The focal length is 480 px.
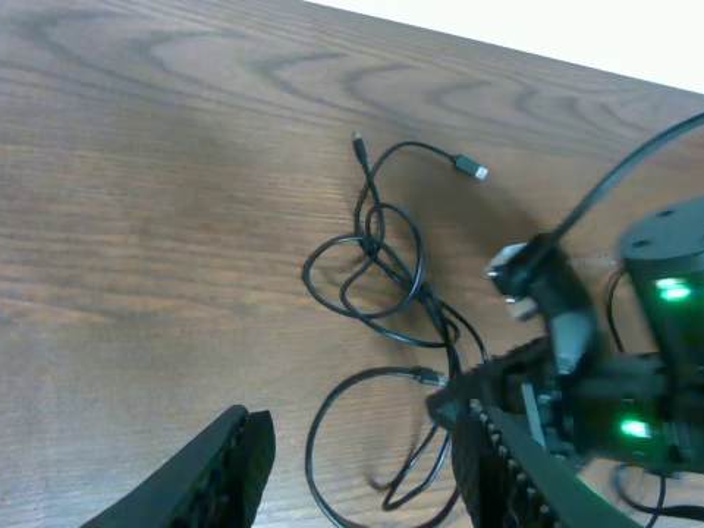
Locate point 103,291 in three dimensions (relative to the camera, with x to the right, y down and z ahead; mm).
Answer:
(-187, 20, 363)

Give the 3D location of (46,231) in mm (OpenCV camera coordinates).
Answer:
(-229, -25, 361)

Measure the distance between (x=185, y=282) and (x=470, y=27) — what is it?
1.554 feet

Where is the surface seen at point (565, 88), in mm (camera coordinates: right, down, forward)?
(299, -246, 656)

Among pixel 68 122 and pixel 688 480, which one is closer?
pixel 68 122

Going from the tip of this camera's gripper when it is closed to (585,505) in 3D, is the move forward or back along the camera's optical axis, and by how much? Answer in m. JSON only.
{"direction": "back", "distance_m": 0.035}

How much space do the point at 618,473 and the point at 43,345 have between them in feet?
1.78

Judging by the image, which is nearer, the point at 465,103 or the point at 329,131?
the point at 329,131

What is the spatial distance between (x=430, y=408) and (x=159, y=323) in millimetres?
214

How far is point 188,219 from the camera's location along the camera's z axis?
0.40 meters

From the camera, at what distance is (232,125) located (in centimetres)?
44.6

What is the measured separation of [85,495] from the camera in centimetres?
32.1

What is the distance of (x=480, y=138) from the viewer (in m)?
0.56

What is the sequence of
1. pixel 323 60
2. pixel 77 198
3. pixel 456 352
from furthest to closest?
pixel 323 60
pixel 456 352
pixel 77 198

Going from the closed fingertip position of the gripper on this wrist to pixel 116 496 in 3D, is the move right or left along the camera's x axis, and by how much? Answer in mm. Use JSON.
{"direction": "left", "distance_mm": 162}

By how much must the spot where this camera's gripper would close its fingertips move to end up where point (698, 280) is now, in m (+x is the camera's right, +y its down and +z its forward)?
(0.127, -0.028, 0.076)

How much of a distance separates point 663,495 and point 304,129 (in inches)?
21.34

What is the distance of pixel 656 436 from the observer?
21.7cm

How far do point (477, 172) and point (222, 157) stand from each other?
28.1 cm

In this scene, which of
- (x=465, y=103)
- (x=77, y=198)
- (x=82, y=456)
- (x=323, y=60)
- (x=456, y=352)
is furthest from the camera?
(x=465, y=103)

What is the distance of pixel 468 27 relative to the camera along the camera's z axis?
0.60m

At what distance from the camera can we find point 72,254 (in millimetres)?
363

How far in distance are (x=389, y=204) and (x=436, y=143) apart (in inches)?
4.24

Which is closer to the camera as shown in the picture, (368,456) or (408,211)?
(368,456)

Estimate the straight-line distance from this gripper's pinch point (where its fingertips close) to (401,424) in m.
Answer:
0.34

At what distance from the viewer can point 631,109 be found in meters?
0.70

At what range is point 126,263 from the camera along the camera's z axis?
0.38m
